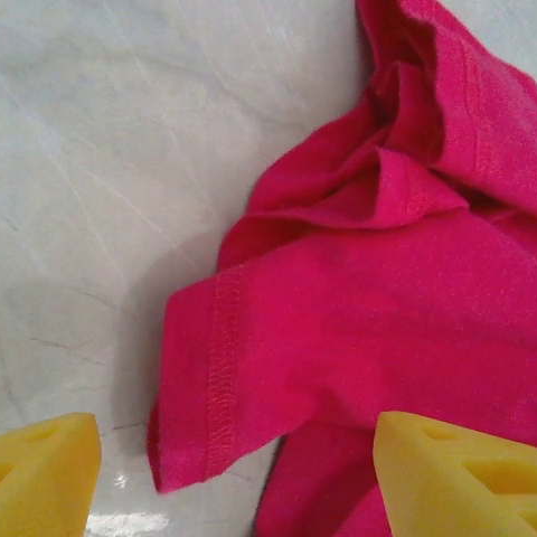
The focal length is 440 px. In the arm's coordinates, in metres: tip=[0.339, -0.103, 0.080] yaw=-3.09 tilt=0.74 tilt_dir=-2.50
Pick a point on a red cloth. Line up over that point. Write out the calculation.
Red cloth: pixel (410, 262)
Spot straight below the gripper: (121, 370)
Offset right in the picture ≈ 0.077 m
Offset up in the picture ≈ 0.034 m
Picture right, in the arm's axes = (cos(yaw), sin(yaw)) = (cos(-3.09), sin(-3.09)) = (-0.999, -0.052)
Picture up, in the arm's axes = (-sin(yaw), cos(yaw)) = (0.052, -0.999)
Move = offset right × picture right + offset up × picture up = 0.077 × (-0.999, -0.052) + 0.034 × (0.052, -0.999) = (-0.075, -0.038) m
Target = tip + move = (0.339, -0.103) + (-0.075, -0.038) = (0.264, -0.141) m
Distance to move = √((-0.075)² + (-0.038)²) = 0.084 m
Lined up before moving (within 0.02 m)? 0.084 ≥ 0.02, so no
